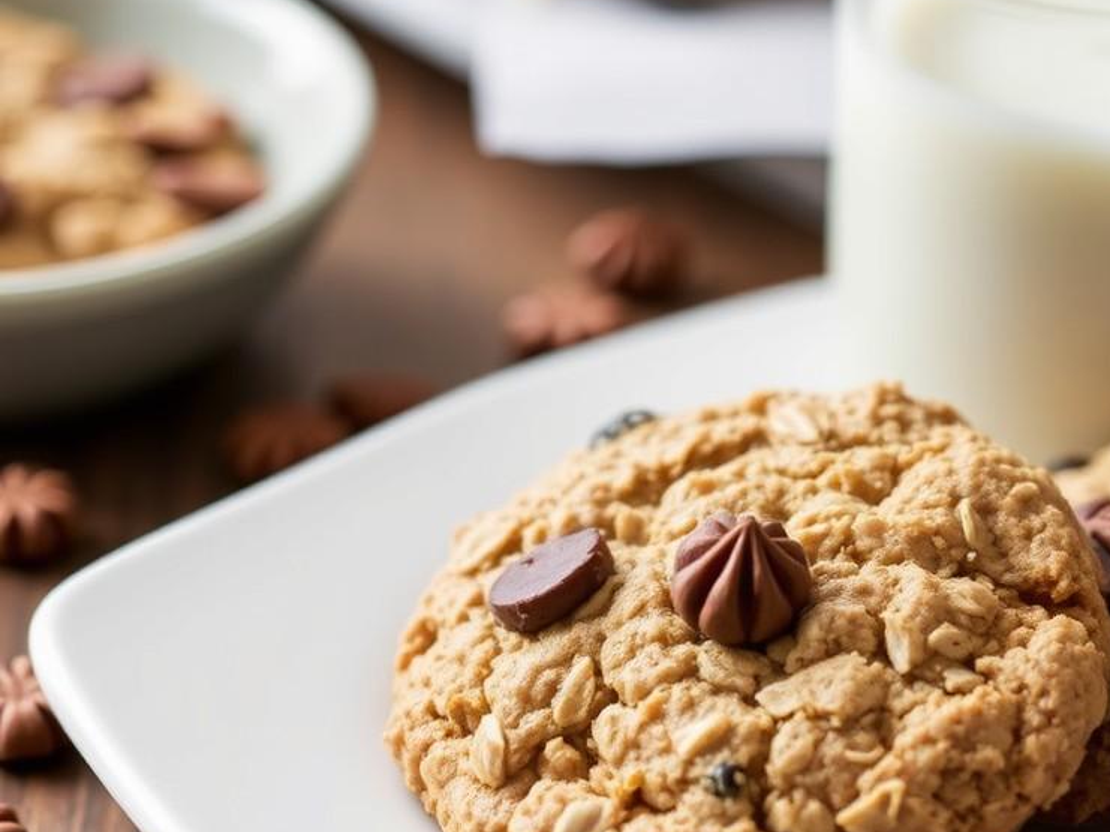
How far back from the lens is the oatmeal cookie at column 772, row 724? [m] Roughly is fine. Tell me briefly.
Maybe 0.35m.
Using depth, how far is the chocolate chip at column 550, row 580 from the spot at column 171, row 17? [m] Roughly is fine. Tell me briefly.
Estimated: 0.19m.
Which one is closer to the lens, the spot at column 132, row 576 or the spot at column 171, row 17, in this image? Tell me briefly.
Pretty sure it's the spot at column 132, row 576.
